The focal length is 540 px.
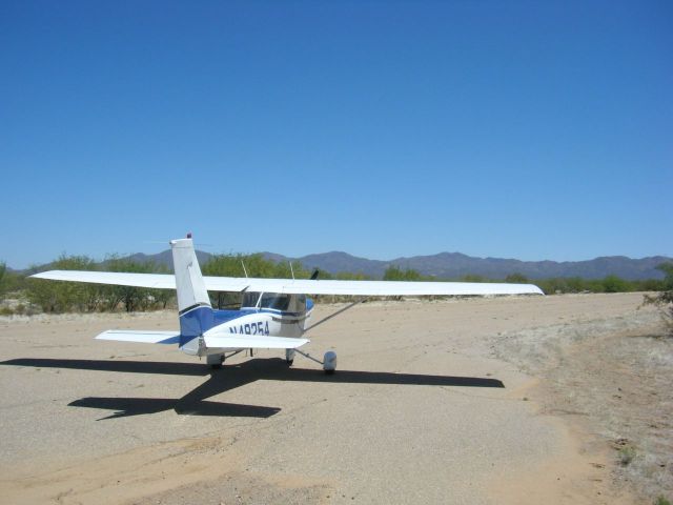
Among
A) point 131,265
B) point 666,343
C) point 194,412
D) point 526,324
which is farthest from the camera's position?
point 131,265

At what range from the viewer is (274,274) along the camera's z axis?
3303 cm

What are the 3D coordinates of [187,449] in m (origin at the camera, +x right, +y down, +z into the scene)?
(-1.85, 2.45, 6.73)

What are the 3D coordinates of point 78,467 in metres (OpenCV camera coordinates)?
(-2.88, 2.40, 6.04)

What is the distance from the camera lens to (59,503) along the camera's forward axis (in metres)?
5.11

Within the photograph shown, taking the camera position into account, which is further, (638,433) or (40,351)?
(40,351)

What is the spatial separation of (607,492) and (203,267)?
2691 centimetres

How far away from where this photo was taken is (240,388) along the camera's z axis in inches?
406

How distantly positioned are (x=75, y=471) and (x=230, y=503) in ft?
6.58

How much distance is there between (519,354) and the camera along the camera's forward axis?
47.7 feet

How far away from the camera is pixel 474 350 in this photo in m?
15.2

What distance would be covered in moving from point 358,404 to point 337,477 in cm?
330

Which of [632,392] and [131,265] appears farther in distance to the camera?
[131,265]

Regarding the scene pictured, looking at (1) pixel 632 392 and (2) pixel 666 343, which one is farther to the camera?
(2) pixel 666 343

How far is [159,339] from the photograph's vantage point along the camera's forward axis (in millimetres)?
10125

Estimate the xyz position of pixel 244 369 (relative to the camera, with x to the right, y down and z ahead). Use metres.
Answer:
(-2.08, 2.65, 12.22)

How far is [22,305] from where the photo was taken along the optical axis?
25484 mm

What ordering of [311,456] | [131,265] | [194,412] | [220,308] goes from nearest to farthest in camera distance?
[311,456], [194,412], [220,308], [131,265]

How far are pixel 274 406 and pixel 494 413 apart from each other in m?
3.55

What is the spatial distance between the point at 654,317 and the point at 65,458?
2426 centimetres

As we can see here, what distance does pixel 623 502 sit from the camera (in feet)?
17.5

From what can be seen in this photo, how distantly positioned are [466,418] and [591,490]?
2.72 m

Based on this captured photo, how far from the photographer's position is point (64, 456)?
6395 millimetres
